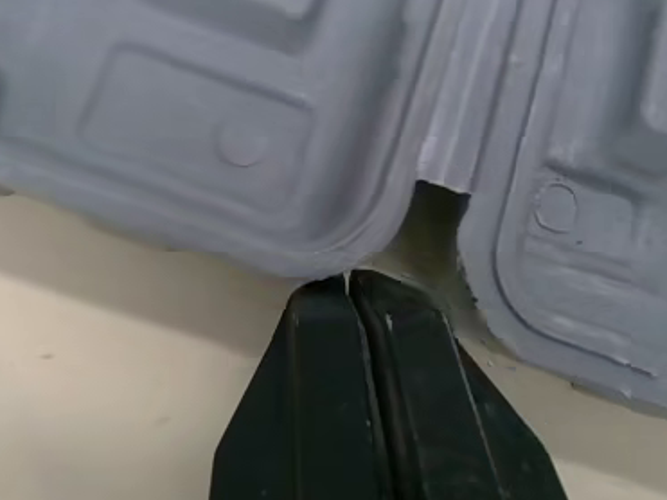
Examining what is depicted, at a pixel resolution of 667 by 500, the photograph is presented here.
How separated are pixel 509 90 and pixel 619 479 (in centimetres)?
6.6

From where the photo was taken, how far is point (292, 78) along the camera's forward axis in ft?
0.377

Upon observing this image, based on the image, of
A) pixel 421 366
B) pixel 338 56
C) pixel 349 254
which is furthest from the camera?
pixel 338 56

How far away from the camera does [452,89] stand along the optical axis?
108 mm

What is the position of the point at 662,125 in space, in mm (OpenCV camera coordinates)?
(56, -21, 123)

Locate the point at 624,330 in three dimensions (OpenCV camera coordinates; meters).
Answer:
(0.043, 0.012, 0.109)

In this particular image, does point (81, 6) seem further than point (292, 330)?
Yes

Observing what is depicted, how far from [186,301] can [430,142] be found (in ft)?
0.147

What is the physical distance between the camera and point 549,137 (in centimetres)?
11.3

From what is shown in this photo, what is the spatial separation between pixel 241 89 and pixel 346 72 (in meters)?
0.017

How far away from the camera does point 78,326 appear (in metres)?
0.108

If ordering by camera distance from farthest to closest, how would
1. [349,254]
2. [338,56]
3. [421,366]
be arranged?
[338,56], [349,254], [421,366]

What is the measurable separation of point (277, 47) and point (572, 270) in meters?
0.059

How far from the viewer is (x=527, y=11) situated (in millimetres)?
113

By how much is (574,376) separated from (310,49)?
0.064 meters

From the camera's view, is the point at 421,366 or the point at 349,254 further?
the point at 349,254

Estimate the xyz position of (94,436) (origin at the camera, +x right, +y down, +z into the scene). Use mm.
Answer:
(-36, 28, 106)

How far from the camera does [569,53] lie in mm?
116

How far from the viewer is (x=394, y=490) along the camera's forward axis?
6.2cm

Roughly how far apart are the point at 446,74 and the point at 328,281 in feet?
0.126

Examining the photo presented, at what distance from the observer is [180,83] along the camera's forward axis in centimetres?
11.2

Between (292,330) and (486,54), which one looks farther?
(486,54)

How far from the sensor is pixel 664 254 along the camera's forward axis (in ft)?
0.404
